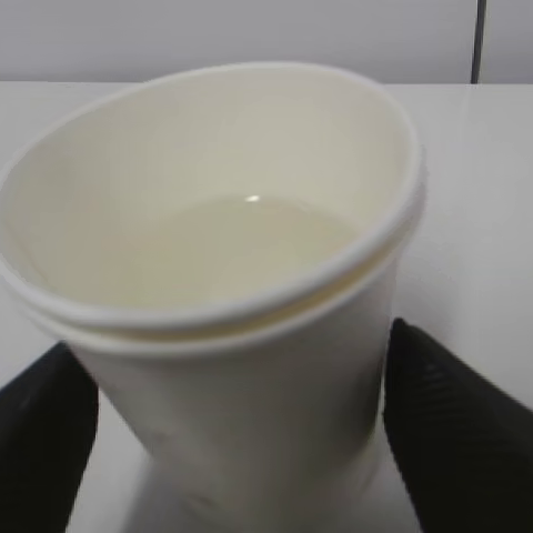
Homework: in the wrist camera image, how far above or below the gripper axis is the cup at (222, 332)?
up by 3.3 cm
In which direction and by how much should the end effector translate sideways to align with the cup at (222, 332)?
left by 0.3 cm
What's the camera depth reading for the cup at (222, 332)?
about 7.2 cm
